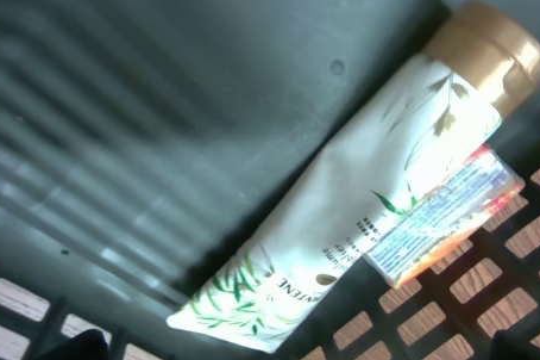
Question: Suppose each object is pasted where the other one was. Is the flat orange packet at [462, 203] now to the left or right of the white tube?
Answer: left

Question: Which side of the white tube, left or right, should a spoon go if it must sit between the white tube and the flat orange packet at [462, 203] in the picture?
Answer: right

